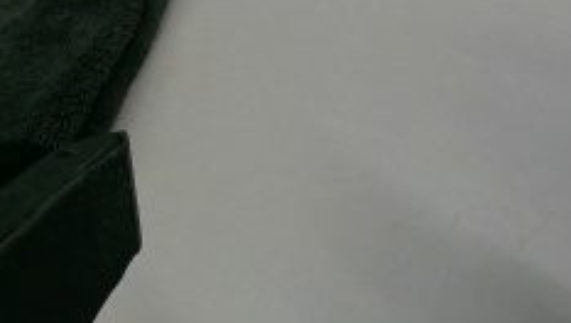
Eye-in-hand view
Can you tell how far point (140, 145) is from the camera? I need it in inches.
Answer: approx. 7.9 inches
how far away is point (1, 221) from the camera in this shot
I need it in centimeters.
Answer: approx. 6.9 centimeters
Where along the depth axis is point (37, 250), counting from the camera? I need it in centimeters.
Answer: approx. 7.0 centimeters
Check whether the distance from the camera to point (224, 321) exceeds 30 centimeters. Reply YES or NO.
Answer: NO
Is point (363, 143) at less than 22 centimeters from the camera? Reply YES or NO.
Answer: YES
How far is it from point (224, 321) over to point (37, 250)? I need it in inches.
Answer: approx. 3.5 inches
